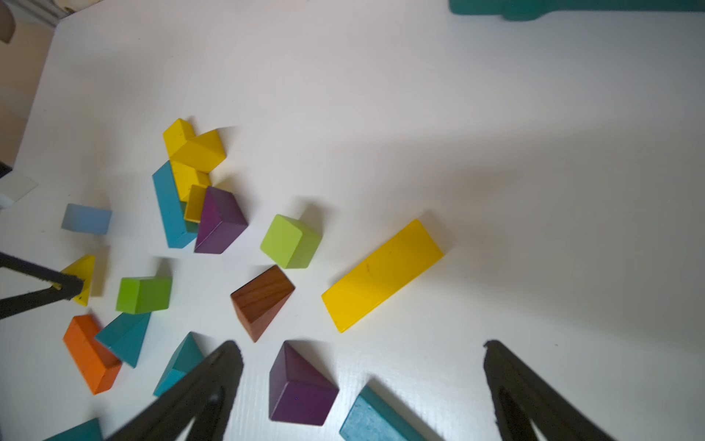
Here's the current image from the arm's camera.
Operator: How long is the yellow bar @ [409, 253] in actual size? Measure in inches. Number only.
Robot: 3.5
